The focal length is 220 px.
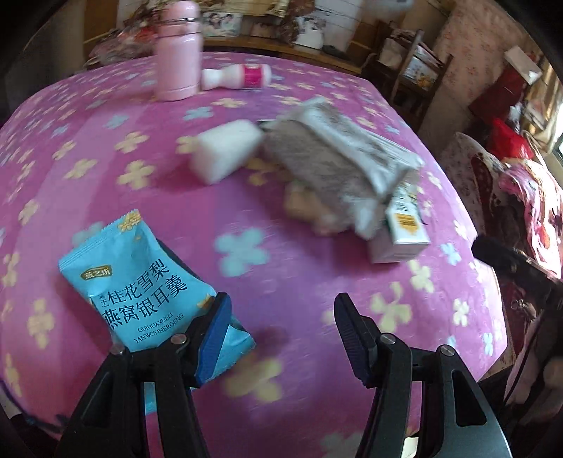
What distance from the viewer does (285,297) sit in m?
0.146

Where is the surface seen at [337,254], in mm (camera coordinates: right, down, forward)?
(47, 11, 174)

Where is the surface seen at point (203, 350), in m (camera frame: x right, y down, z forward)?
(-0.029, 0.041, 0.071)

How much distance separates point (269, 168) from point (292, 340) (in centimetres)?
15.8

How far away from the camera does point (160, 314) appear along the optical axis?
103 mm

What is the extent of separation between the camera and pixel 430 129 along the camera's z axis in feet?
3.916

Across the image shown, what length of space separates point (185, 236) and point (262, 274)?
0.210ft

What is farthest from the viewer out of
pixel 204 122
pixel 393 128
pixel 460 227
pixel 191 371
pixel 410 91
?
pixel 410 91

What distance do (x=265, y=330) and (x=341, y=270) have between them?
0.077 meters

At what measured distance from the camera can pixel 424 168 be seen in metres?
0.318

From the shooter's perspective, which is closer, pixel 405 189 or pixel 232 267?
pixel 232 267

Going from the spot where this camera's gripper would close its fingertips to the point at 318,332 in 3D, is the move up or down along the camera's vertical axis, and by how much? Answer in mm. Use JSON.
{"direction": "down", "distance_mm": 27}

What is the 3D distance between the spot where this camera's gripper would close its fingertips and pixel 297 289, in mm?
24

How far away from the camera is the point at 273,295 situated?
0.476 feet

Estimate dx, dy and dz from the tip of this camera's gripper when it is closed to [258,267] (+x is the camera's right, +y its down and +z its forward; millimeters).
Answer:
(-16, -16, 22)

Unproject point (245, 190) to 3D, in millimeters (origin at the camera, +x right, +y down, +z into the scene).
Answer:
(-31, -45, 185)

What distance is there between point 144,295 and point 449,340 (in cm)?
27.0

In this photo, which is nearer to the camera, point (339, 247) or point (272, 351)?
point (272, 351)

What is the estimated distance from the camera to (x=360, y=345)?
0.243 ft

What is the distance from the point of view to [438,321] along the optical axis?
0.164m

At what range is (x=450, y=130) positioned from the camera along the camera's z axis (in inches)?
43.79

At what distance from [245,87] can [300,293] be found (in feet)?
1.102

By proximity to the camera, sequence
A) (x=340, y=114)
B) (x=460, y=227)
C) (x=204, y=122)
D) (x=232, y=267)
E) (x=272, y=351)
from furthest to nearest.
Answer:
1. (x=460, y=227)
2. (x=204, y=122)
3. (x=340, y=114)
4. (x=232, y=267)
5. (x=272, y=351)

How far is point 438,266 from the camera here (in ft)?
0.657

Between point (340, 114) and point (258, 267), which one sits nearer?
point (258, 267)

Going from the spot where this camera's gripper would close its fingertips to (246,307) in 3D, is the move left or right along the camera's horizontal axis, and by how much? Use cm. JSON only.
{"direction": "left", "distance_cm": 2.2}

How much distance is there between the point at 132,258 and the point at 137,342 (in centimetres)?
5.4
